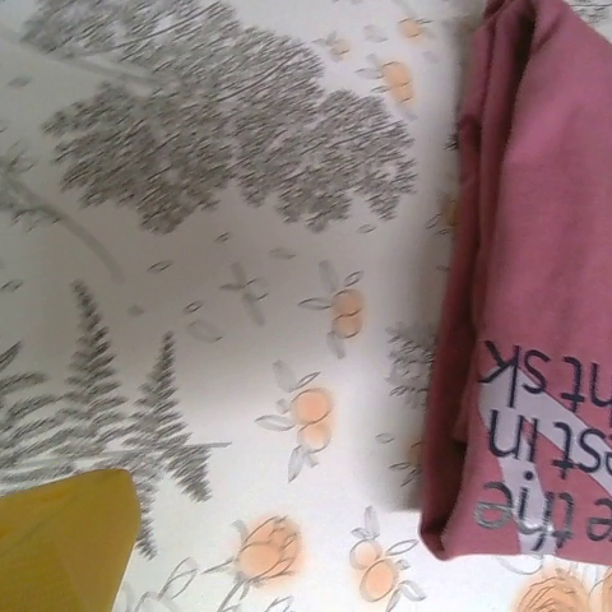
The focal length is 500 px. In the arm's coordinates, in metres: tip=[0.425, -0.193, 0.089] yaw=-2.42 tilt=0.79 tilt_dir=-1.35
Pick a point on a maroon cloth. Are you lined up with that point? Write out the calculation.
Maroon cloth: pixel (608, 338)
Where the gripper would land if it went straight down: (285, 462)
Offset right in the picture ~ 0.099 m
Offset up in the picture ~ 0.038 m
Picture right, in the arm's axes = (cos(yaw), sin(yaw)) = (cos(-2.42), sin(-2.42)) = (-0.751, -0.661)
Picture up, in the arm's axes = (-sin(yaw), cos(yaw)) = (0.661, -0.751)
Move = offset right * picture right + offset up * picture up = 0.099 * (-0.751, -0.661) + 0.038 * (0.661, -0.751) = (-0.049, -0.094) m
Target = tip + move = (0.425, -0.193) + (-0.049, -0.094) = (0.376, -0.287) m
Distance to move = sqrt((-0.049)**2 + (-0.094)**2) = 0.106 m
Lined up (within 0.02 m)? 0.106 >= 0.02, so no
